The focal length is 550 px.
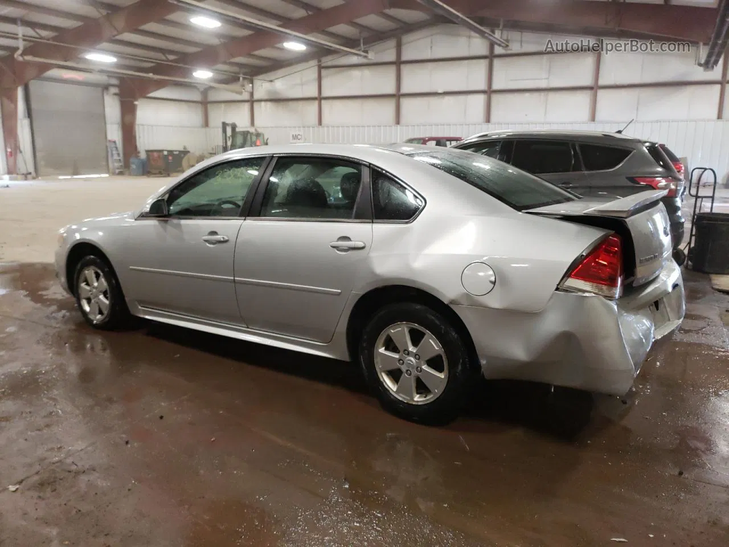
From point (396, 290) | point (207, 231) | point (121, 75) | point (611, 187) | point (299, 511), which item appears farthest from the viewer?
point (121, 75)

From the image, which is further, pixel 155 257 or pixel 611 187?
pixel 611 187

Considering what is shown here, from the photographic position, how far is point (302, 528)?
2.05 metres

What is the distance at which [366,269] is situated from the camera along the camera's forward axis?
2.76 metres

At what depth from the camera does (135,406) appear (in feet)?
9.97

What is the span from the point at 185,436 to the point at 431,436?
4.01ft

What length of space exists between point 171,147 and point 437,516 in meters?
29.7

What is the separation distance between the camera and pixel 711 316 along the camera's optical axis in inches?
185

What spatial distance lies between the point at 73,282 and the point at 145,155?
25.6 metres

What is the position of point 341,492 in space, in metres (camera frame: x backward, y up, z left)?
(-2.27, -0.91, 0.10)

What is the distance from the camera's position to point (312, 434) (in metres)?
2.73

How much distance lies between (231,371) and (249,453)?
3.41 ft

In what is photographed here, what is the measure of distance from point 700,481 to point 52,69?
26846 millimetres

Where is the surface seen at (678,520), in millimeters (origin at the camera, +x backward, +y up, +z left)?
(-2078, -938, -1193)

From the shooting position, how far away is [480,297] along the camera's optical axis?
244 centimetres

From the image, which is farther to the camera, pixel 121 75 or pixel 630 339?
pixel 121 75

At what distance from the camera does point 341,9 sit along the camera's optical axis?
18.1 metres

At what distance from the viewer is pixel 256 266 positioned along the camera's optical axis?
3.19 m

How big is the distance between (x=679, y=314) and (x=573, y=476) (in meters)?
1.16

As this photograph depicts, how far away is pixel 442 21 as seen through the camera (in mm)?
21297

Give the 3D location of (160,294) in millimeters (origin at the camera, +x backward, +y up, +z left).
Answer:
(-3744, -142, 1393)

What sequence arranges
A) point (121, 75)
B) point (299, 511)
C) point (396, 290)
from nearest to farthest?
point (299, 511) < point (396, 290) < point (121, 75)

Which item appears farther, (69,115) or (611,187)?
(69,115)
